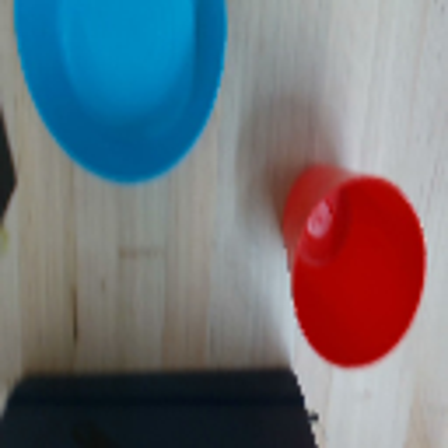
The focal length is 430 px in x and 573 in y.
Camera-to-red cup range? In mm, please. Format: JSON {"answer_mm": 272}
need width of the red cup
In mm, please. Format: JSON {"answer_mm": 78}
